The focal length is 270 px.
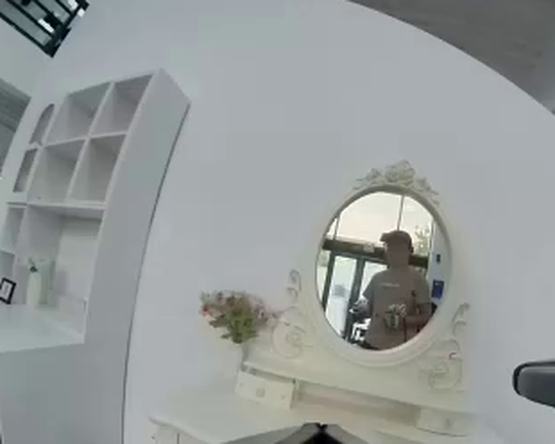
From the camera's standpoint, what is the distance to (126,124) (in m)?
1.174

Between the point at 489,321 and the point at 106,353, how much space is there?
144.4cm

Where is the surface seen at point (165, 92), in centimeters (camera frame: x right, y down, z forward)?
(-48.8, -58.1, 117.6)

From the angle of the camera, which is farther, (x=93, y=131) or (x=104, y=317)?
(x=93, y=131)

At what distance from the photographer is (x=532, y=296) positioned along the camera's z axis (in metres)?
0.660

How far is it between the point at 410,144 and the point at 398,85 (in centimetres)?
30.2

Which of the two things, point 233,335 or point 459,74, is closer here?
point 233,335

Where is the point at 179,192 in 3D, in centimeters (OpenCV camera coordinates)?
(-42.1, -13.7, 119.5)

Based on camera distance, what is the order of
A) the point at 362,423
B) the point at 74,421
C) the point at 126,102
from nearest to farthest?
the point at 362,423 < the point at 74,421 < the point at 126,102

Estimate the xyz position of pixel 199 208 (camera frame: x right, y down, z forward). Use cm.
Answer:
(-32.0, -6.1, 113.8)

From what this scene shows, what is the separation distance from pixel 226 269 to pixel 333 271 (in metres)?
0.404

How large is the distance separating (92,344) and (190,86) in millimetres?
1270

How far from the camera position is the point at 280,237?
0.995 meters

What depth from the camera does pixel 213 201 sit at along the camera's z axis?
112.7 centimetres

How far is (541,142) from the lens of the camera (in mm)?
821

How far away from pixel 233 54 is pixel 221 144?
22.21 inches

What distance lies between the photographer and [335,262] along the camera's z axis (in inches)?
35.99

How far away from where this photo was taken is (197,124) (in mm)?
1289

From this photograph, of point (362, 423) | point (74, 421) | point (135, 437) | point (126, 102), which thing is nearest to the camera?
point (362, 423)

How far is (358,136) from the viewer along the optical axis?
103.0 cm

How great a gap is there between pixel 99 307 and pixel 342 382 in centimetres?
92.8

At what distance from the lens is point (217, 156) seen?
1.193 meters
